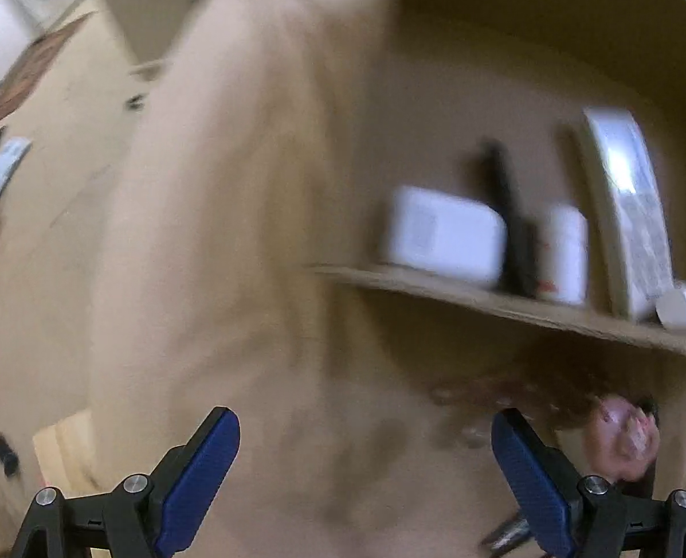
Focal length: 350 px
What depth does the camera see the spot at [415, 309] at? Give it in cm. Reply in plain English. About 16.6 cm from the camera.
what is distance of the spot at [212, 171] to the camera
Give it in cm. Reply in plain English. 19.4 cm, roughly.
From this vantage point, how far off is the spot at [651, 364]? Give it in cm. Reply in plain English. Estimated at 15.4 cm.
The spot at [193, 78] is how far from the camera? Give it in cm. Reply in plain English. 22.5 cm or so.
